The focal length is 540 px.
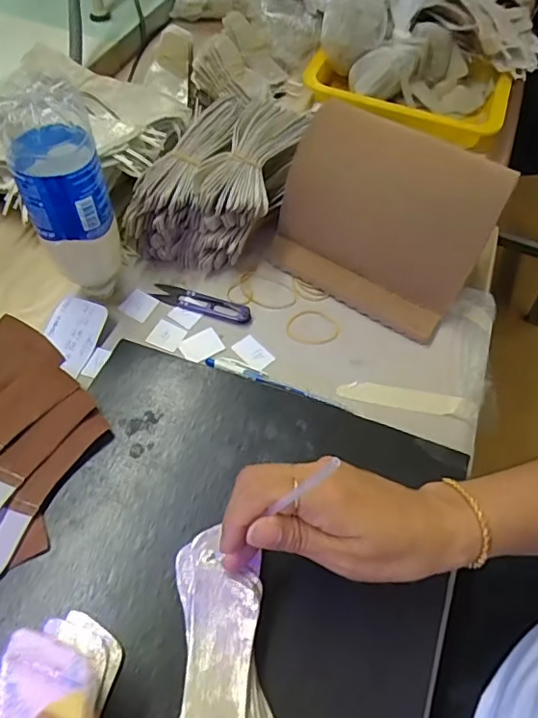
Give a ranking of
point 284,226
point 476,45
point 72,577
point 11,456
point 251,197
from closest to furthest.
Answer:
point 72,577
point 11,456
point 251,197
point 284,226
point 476,45

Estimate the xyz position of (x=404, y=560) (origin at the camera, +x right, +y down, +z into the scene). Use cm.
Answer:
(7.3, 10.9, 29.6)

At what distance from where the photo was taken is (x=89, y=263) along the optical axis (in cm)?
46.9

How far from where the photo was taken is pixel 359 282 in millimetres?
527

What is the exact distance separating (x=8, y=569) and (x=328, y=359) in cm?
30.0

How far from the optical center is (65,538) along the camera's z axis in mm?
374

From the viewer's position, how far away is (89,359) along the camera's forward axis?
47.5cm

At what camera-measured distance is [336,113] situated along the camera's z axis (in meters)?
0.48

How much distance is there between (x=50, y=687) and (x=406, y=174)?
0.46 metres

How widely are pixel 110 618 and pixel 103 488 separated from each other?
8.7 centimetres

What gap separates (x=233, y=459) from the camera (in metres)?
0.41

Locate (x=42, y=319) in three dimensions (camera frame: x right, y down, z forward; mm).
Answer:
(-214, -37, 501)

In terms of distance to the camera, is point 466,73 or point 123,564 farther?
point 466,73

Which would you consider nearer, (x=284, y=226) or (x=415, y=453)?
(x=415, y=453)

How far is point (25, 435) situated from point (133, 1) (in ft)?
2.17

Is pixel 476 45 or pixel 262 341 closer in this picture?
pixel 262 341

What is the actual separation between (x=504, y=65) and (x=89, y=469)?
71.3cm

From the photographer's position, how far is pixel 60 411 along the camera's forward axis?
425 mm

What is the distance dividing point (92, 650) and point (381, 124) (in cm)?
46.5

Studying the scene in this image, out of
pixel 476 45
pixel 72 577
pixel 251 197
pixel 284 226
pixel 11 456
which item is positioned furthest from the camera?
pixel 476 45

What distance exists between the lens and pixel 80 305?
48.9 centimetres

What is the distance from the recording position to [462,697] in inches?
14.44

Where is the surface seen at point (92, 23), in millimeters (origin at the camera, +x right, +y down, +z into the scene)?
(-244, -463, 723)
